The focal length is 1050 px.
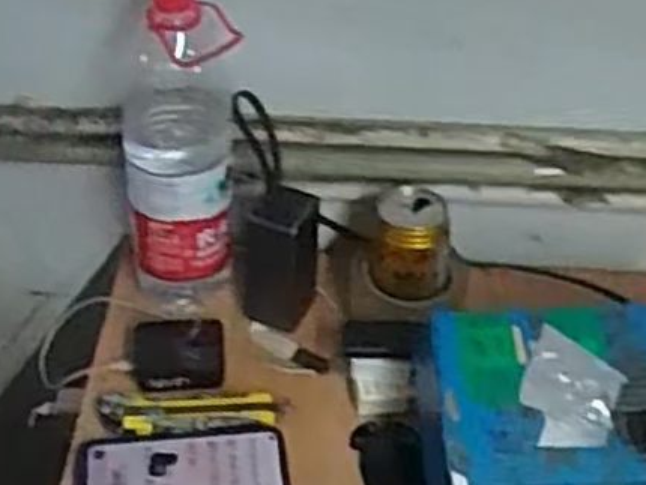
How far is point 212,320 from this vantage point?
92.0 centimetres

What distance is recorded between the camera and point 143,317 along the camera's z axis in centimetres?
93.6

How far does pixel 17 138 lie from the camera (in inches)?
36.24

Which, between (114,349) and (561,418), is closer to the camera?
(561,418)

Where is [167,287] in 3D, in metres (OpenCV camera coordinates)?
(-0.140, 0.041, 0.937)

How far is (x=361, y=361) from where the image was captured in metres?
0.871

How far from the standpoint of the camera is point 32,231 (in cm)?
102.1

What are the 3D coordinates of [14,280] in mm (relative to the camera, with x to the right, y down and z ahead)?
(-325, 40, 1084)

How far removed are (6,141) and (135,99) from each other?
13.2cm

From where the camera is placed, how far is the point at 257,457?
0.826 meters

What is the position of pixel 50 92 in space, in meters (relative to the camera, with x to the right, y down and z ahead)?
(-0.240, -0.132, 0.909)

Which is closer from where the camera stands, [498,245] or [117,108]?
[117,108]

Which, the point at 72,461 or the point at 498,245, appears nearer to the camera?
the point at 72,461

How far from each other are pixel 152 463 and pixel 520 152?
0.407m

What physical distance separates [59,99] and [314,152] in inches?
9.05

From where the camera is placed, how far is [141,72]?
0.880 metres

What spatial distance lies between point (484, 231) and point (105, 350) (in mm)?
375

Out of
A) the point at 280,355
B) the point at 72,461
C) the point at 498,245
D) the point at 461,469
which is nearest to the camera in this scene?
the point at 461,469

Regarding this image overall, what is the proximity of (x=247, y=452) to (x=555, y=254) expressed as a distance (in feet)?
1.267

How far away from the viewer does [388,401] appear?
0.871 meters

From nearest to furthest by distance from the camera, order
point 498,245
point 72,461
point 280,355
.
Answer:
point 72,461 → point 280,355 → point 498,245

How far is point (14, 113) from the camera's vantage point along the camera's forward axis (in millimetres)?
912

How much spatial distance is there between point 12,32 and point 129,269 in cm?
23.1
